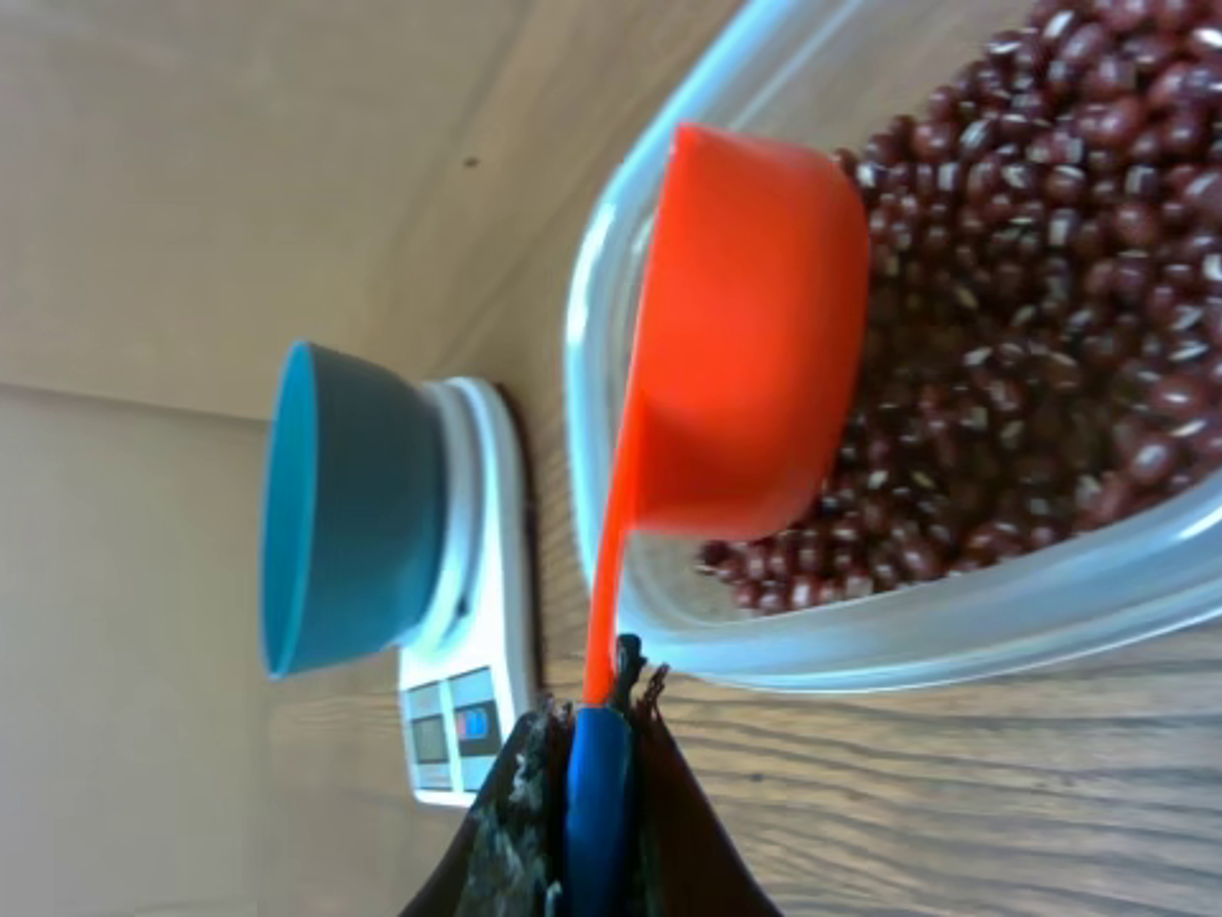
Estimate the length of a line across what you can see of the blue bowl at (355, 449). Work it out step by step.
Physical size ≈ 14.0 cm
Opposite edges: (340, 661), (367, 362)
Size in pixels = √((367 − 340)² + (661 − 362)²) = 300 px
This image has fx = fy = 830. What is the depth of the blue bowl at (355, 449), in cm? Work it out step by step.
Depth = focal length × physical size / size in pixels = 830 × 14.0 / 300 = 38.7 cm
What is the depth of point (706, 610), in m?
0.173
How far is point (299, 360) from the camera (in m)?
0.435
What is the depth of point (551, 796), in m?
0.071
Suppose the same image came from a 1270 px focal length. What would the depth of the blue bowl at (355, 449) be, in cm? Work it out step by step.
Depth = focal length × physical size / size in pixels = 1270 × 14.0 / 300 = 59.3 cm
